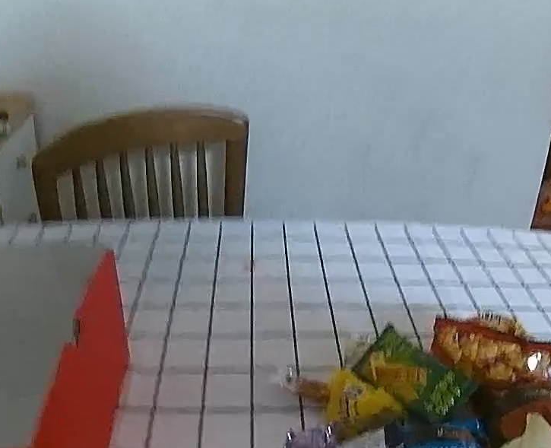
The vector from the wooden chair @ (141, 162) to point (183, 46) has a length of 0.29 m.
The distance from the camera to the wooden chair @ (141, 162) is 1.13 m.
Relative to the camera, point (334, 203) is deeper than point (389, 250) by 0.75 m.
In this image, the depth of point (452, 41) is roughly 1.25 m.
